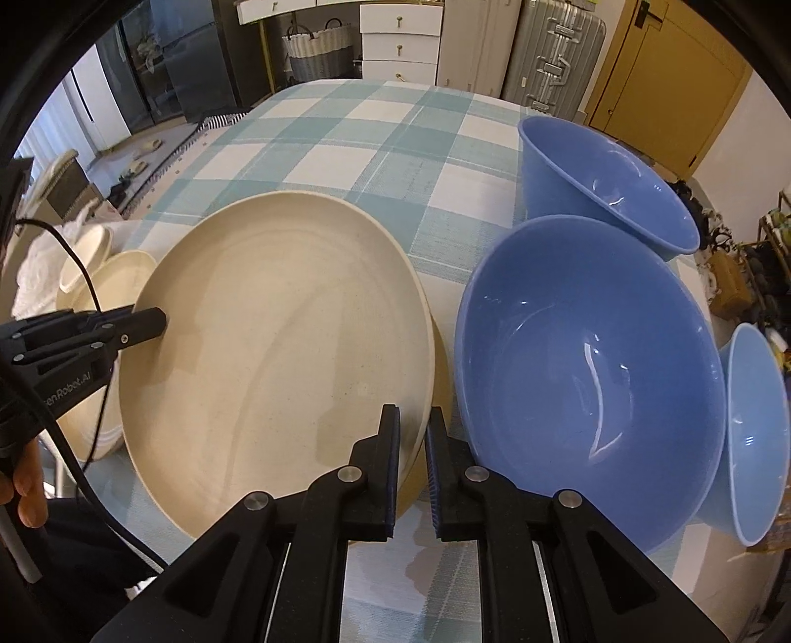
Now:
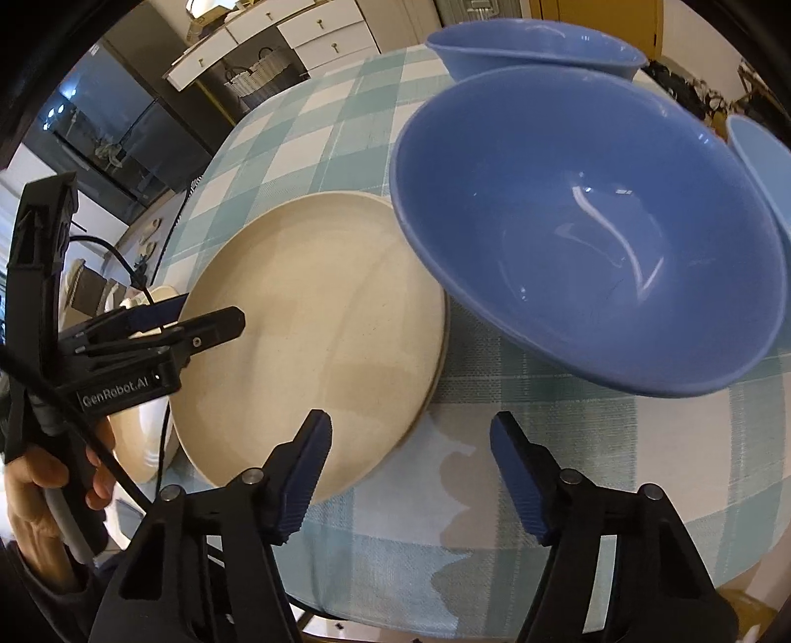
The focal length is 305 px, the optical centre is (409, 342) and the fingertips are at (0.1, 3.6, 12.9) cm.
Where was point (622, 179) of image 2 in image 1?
[624, 353]
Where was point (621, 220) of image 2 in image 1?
[607, 385]
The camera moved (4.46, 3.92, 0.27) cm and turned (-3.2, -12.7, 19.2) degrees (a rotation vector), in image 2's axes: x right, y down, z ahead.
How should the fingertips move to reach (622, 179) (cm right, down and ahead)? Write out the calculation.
Same point in image 1: (624, 353)
Lens distortion: too large to triangulate
Depth by eye ~ 13.6 cm
Right of the camera ~ 13.5 cm
Down from the camera ~ -10.3 cm
From the fingertips = (right, down, depth) - fingertips = (13.5, -10.3, 13.6) - (0.1, 3.6, 12.9) = (13.4, -13.9, 0.7) cm
Between the fingers? no
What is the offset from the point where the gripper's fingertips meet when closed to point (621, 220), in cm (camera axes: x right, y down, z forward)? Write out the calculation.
Same point in image 1: (607, 385)
Lens distortion: too large to triangulate
Depth by eye ~ 14.3 cm
Right of the camera ~ 13.1 cm
Down from the camera ~ -7.6 cm
From the fingertips = (right, down, depth) - fingertips = (13.1, -7.6, 14.3) - (0.1, 3.6, 12.9) = (13.0, -11.2, 1.4) cm
Between the fingers? no
